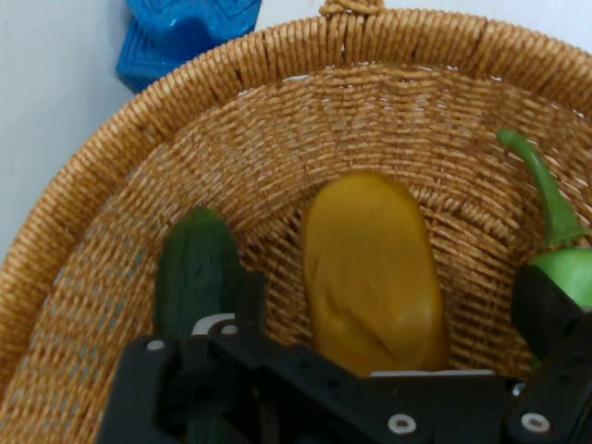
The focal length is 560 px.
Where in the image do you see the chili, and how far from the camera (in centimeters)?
(573, 274), 19.6 centimeters

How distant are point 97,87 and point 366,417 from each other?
373mm

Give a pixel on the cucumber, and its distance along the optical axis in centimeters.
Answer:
(196,268), 22.4 centimeters

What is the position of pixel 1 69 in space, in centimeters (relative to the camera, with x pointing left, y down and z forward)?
(17.5, -9.0, 33.4)

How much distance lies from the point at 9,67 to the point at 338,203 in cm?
24.9

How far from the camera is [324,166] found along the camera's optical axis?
24.8 cm

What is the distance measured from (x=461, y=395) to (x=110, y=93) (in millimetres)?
376

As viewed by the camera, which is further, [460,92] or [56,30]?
[56,30]

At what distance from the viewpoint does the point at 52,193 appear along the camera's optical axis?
0.201 m

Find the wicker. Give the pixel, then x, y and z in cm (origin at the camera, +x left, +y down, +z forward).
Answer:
[370, 111], at (-3.1, -4.6, 23.2)

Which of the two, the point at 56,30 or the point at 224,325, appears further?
the point at 56,30

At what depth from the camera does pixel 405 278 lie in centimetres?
18.5

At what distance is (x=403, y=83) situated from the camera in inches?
8.58

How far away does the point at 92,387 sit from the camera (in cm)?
23.9

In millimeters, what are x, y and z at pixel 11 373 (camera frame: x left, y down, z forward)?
(106, 57, 210)

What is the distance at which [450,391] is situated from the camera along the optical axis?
0.369 feet

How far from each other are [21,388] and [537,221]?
0.692 ft

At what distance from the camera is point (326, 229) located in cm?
19.6

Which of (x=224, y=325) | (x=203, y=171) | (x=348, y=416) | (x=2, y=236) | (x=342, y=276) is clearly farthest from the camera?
(x=2, y=236)

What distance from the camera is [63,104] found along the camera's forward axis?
38.1cm
